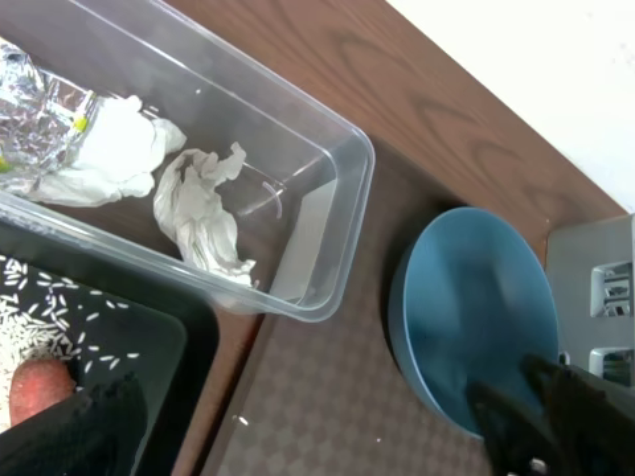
Need the farther of pixel (316, 328) and pixel (17, 87) from the camera.
pixel (316, 328)

Which has the larger distance to the camera, pixel (224, 214) or pixel (502, 128)?
pixel (502, 128)

I need to know which of pixel (516, 209) and pixel (234, 419) is farther from the camera.
pixel (516, 209)

Distance of pixel (549, 117) from the lens?
55 centimeters

